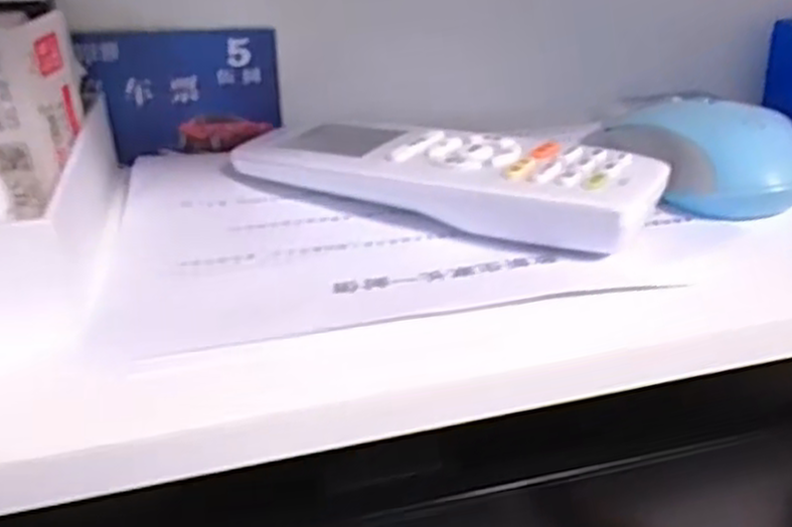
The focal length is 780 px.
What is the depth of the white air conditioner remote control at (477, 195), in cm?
27.7
